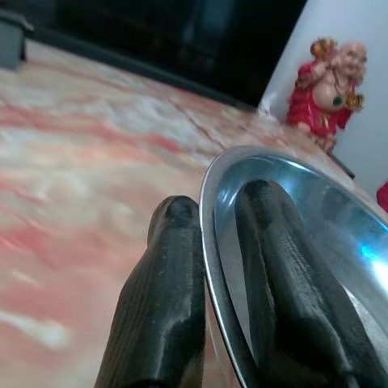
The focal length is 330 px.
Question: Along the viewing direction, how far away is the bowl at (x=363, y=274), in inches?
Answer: roughly 7.4 in

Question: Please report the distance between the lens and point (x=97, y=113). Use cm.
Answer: roughly 48.4 cm

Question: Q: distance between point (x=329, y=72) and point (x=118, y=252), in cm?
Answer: roughly 137.0 cm

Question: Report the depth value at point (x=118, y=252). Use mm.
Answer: roughly 260 mm

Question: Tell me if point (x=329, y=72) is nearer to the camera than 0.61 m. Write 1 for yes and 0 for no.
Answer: 0

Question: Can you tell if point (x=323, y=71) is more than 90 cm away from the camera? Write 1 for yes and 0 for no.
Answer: 1

